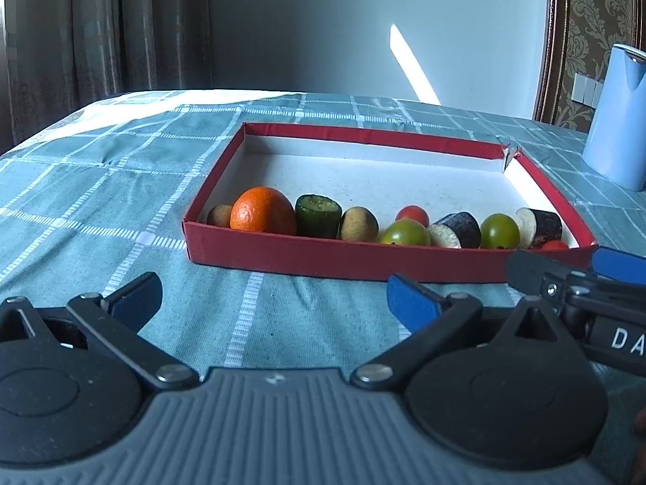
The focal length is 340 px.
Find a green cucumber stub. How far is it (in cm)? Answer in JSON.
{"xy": [316, 213], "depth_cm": 21.6}
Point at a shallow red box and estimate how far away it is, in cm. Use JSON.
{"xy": [377, 169], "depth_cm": 32.8}
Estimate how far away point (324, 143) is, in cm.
34.7
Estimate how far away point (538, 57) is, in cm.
75.3
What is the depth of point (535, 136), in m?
0.478
